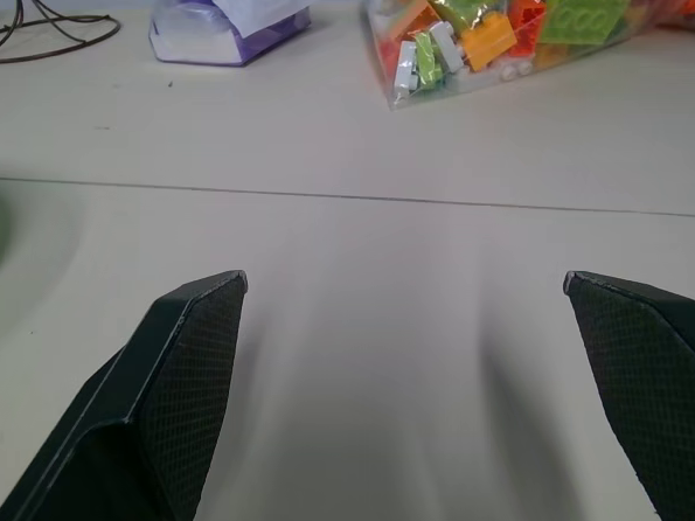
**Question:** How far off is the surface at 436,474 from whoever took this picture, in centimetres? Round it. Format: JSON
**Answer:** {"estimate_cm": 12}

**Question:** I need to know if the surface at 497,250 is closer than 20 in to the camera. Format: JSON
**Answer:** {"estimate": true}

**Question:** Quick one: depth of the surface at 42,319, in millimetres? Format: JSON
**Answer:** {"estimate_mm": 168}

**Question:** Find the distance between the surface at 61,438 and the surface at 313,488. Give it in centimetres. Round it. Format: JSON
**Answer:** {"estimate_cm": 8}

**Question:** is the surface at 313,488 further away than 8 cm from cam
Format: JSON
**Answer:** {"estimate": true}

